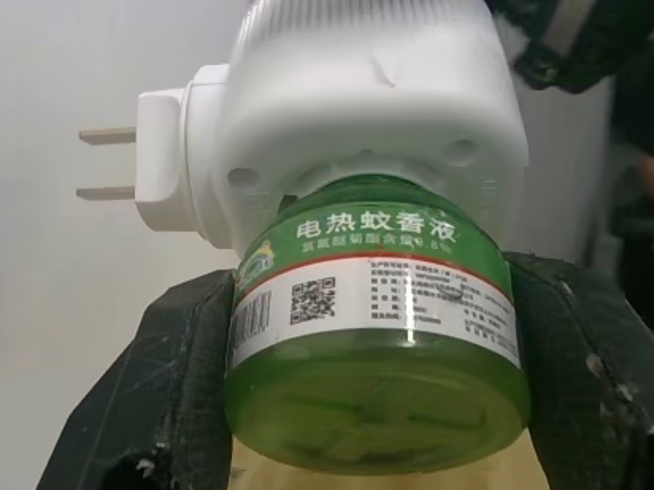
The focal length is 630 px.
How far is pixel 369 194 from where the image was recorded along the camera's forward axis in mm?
84

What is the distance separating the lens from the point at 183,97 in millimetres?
111

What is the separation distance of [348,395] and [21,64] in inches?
10.70

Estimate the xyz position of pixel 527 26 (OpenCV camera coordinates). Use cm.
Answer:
(4.5, -5.0, 14.1)

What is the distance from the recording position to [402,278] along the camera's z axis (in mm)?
74

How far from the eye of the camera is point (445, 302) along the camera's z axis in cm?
7.4

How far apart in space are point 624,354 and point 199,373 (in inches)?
1.88

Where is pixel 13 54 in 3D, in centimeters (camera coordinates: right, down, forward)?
(-14.1, -8.6, 27.7)

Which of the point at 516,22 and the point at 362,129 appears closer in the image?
the point at 362,129

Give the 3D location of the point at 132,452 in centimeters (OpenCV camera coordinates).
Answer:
(-1.9, 2.0, 6.1)

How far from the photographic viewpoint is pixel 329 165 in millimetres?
95

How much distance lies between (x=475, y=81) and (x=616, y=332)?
4.2cm

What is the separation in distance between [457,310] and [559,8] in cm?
9.0

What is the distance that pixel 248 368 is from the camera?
0.249 ft

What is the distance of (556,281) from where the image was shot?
81mm

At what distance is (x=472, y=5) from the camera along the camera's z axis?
0.107m

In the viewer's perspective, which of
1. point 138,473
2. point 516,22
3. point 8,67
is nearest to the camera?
point 138,473

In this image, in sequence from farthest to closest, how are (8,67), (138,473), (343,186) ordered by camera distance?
(8,67), (343,186), (138,473)

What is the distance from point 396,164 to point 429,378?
0.116ft

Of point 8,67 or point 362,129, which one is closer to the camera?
point 362,129

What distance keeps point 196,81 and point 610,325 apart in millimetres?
79

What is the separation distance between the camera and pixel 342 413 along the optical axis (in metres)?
0.079

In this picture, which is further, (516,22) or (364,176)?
(516,22)
